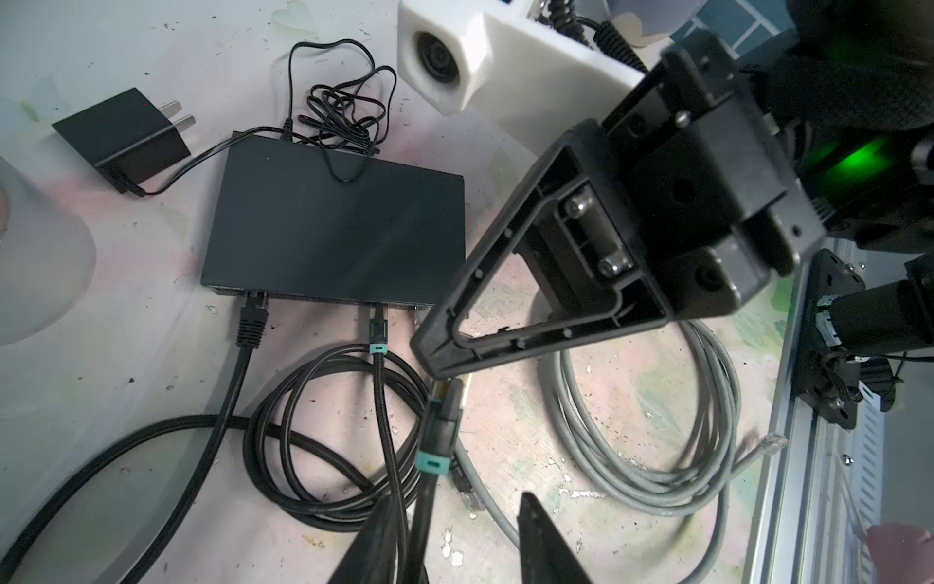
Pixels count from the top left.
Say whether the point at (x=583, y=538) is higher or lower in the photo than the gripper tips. lower
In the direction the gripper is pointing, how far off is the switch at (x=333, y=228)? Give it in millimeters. 159 mm
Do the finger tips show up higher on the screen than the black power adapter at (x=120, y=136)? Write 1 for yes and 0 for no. 0
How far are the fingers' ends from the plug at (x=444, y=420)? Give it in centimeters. 2.2 cm
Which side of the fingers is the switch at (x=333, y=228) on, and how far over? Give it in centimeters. 7.9 cm to the left
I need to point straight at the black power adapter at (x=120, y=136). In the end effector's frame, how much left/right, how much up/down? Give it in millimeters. 197 mm to the left, then 89 mm up
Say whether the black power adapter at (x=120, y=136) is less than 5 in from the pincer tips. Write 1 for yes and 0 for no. 0
